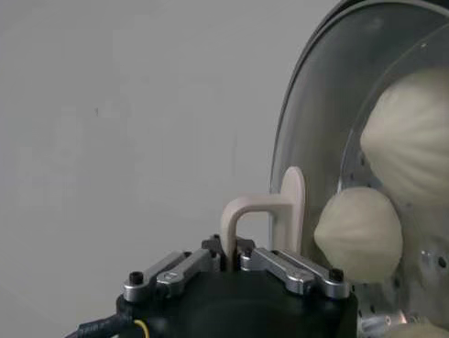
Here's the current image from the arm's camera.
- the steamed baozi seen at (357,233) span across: 0.06 m
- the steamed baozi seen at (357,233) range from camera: 0.22 m
